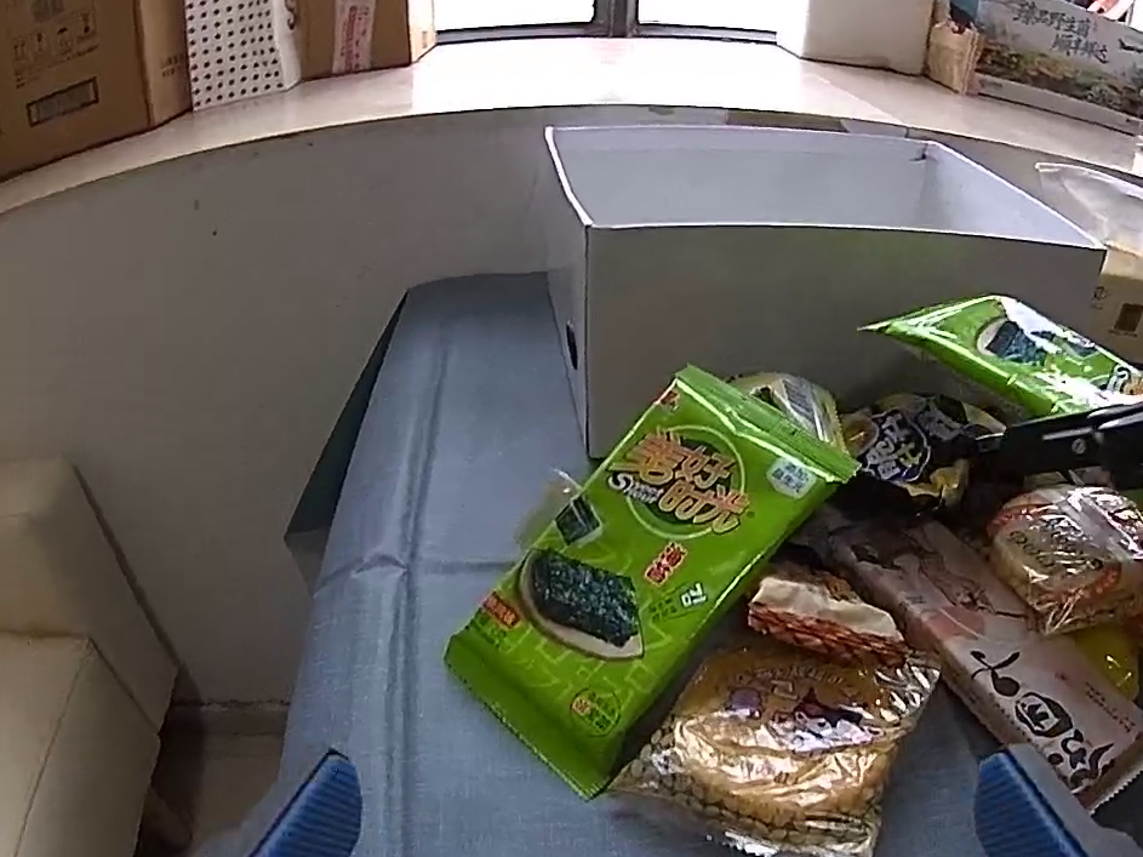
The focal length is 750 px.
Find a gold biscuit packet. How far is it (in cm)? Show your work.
Location: (778, 743)
Edge pixels: (676, 698), (889, 774)
Size in pixels = sqrt((889 - 676)^2 + (774 - 698)^2) = 226 px
Real size ≈ 7.5 cm
Distance from the camera = focal length * real size / size in pixels = 750 * 7.5 / 226 = 24.9 cm
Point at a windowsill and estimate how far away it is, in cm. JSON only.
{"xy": [354, 97], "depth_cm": 51.2}
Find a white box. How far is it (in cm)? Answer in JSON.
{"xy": [858, 10], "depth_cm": 71.8}
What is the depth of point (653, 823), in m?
0.231
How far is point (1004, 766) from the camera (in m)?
0.103
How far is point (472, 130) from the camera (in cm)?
45.1
